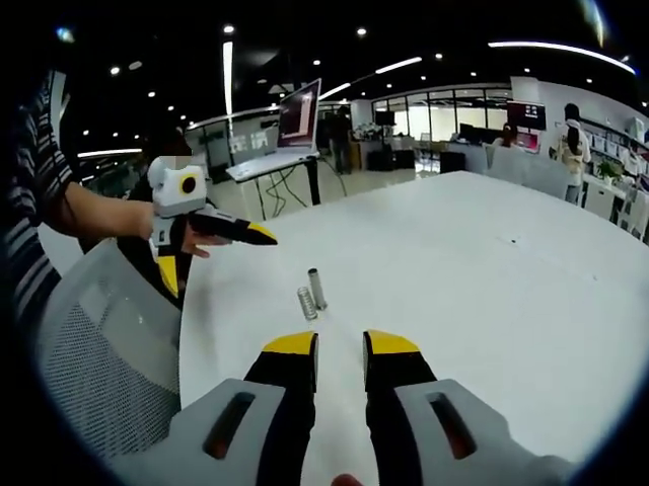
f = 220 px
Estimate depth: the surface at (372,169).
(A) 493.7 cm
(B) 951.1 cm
A
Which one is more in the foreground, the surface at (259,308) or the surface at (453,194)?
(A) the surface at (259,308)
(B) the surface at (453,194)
A
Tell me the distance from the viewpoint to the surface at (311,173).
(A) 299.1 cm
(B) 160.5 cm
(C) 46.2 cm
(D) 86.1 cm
D
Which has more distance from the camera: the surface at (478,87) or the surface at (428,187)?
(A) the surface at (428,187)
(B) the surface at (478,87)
B
